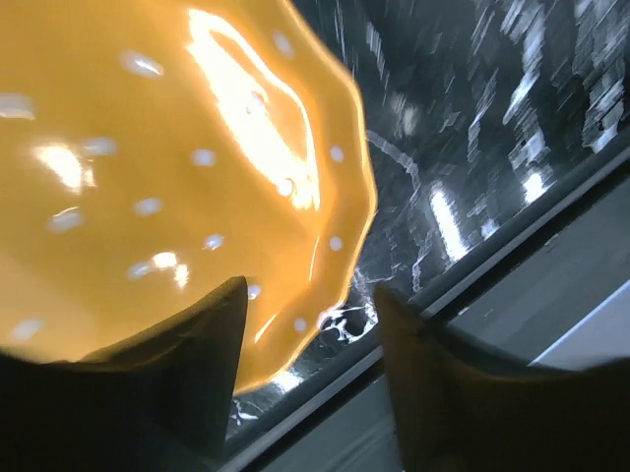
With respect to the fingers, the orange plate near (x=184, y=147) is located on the left.
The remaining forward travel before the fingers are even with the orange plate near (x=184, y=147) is 1.8 in.
